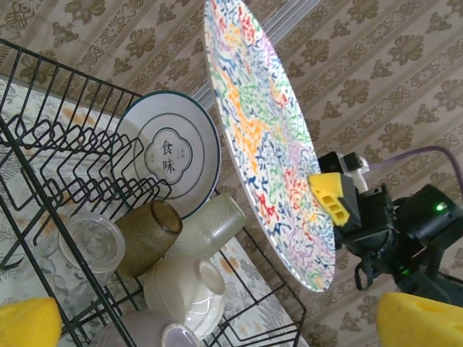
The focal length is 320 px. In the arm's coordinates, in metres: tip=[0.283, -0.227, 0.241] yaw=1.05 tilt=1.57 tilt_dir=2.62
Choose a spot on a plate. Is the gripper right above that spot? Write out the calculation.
Plate: at (176, 131)
Where the gripper would land: below the picture
Error right in the picture ≈ -0.004 m
Error up in the picture ≈ 0.407 m
Picture right, in the arm's axes = (cos(yaw), sin(yaw)) = (cos(1.05), sin(1.05)) = (0.498, 0.867)
Picture up, in the arm's axes = (-sin(yaw), cos(yaw)) = (-0.867, 0.498)
Move = error right · picture right + error up · picture up = -0.004 · (0.498, 0.867) + 0.407 · (-0.867, 0.498) = (-0.355, 0.199) m
New position = tip + move = (0.283, -0.227) + (-0.355, 0.199) = (-0.072, -0.028) m
Distance to move = √((-0.355)² + 0.199²) = 0.407 m
Lined up (within 0.02 m)? 0.407 ≥ 0.02, so no
